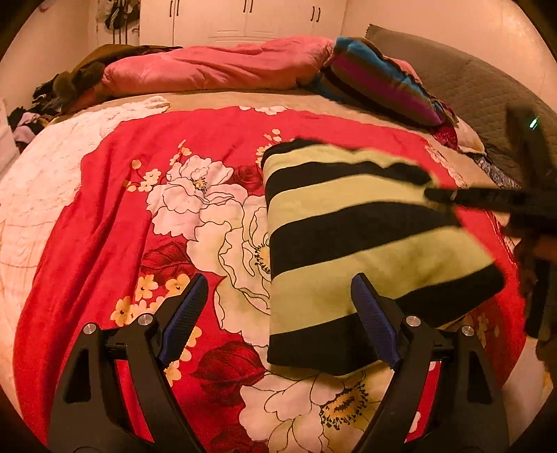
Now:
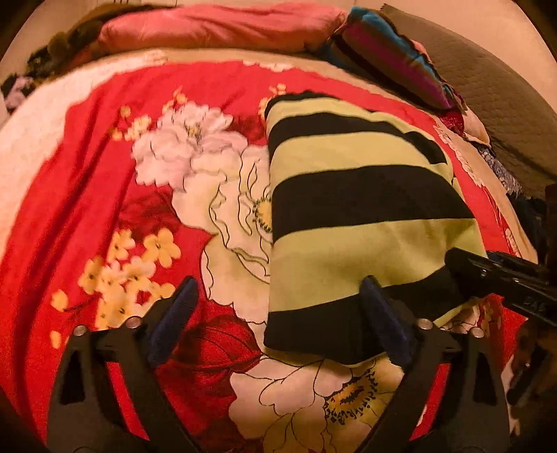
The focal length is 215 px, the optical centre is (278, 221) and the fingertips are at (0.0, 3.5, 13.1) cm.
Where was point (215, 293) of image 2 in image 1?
[226, 324]
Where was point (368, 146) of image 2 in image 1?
[349, 188]
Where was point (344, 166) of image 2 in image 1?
[329, 210]
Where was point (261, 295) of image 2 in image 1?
[264, 324]
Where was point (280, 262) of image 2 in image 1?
[277, 294]
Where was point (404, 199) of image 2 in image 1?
[383, 229]
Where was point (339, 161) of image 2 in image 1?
[325, 206]
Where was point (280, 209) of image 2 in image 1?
[276, 251]
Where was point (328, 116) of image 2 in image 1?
[314, 165]
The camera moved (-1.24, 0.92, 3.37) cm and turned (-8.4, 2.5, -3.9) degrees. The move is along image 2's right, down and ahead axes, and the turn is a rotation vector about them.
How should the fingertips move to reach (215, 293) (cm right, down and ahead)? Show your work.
In image 1: (226, 324)
Lens distortion: too large to triangulate
Depth by eye ≈ 12.9 cm
Right of the camera ≈ -4.0 cm
Down from the camera ≈ 4.6 cm
From the fingertips = (right, down, depth) − fingertips = (-4.0, 4.6, 12.9) − (0.0, 3.5, 13.1) = (-4.0, 1.1, -0.2) cm
Between the fingers? maybe
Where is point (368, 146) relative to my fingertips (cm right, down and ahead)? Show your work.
In image 1: (349, 188)
Lens distortion: too large to triangulate
Depth by eye ≈ 14.4 cm
Right of the camera ≈ 6.7 cm
Down from the camera ≈ -5.7 cm
From the fingertips = (right, down, depth) − fingertips = (6.7, -5.7, 14.4) − (0.0, 3.5, 13.1) = (6.7, -9.2, 1.3) cm
Between the fingers? no
